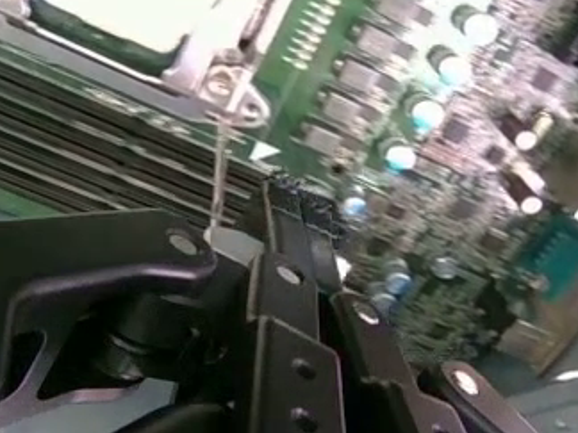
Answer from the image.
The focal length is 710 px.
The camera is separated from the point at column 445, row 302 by 0.248 meters.
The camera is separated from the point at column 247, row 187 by 0.221 meters.
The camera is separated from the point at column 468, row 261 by 0.241 meters.
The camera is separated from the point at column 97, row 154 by 0.211 meters.
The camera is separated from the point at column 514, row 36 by 0.208 meters.
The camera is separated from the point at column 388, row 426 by 0.093 meters.
